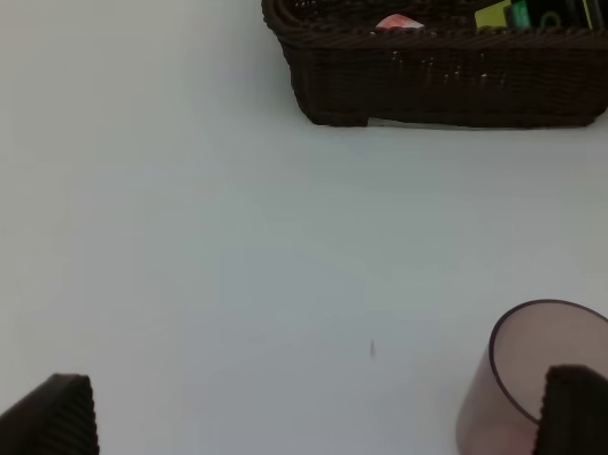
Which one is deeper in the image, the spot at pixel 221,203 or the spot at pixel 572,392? the spot at pixel 221,203
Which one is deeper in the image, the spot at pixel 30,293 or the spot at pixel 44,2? the spot at pixel 44,2
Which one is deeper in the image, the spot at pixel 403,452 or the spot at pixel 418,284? the spot at pixel 418,284
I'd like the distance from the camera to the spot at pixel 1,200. approx. 47.7 centimeters
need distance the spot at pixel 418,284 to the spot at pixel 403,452 approx. 11.2 centimeters
